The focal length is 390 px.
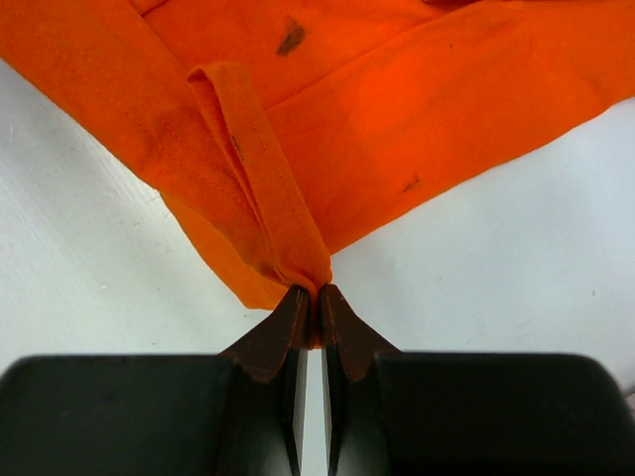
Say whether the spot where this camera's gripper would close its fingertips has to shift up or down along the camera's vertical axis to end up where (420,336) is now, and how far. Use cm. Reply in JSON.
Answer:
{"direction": "down", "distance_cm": 5.6}

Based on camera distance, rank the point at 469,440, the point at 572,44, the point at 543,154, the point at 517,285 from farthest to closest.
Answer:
the point at 517,285, the point at 543,154, the point at 572,44, the point at 469,440

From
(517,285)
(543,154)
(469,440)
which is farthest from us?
(517,285)

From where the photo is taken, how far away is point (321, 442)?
1.034ft

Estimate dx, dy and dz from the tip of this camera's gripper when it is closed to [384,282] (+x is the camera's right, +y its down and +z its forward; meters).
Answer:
(0.051, 0.012, 0.135)

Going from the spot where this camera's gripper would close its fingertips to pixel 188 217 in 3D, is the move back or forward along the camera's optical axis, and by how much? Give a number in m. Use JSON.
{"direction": "forward", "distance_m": 0.094}

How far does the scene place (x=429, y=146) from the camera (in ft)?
0.83

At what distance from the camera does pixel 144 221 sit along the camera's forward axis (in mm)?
257

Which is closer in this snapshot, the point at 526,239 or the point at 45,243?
the point at 45,243

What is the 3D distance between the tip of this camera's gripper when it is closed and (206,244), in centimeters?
12.4

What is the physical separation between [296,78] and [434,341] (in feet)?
0.70

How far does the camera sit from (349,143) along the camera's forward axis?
9.81 inches

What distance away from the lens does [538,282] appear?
0.963 ft

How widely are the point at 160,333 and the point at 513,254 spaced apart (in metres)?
0.26

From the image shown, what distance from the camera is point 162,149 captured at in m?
0.20

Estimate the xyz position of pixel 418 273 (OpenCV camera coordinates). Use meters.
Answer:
(0.076, 0.027, 0.284)

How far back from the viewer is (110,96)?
0.661 feet

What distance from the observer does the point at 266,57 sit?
232 mm

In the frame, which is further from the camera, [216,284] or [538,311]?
[538,311]

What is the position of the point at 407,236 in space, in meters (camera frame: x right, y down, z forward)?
(0.066, 0.000, 0.276)

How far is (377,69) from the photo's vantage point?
0.780 ft

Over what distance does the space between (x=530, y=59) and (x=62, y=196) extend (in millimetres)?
310

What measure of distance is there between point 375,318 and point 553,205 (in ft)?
0.50

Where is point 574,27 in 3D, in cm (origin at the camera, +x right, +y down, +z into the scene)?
(16.1, -12.9, 23.8)

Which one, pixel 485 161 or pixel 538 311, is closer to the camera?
pixel 485 161

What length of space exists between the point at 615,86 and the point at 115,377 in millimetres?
322

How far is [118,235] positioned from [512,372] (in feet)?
0.89
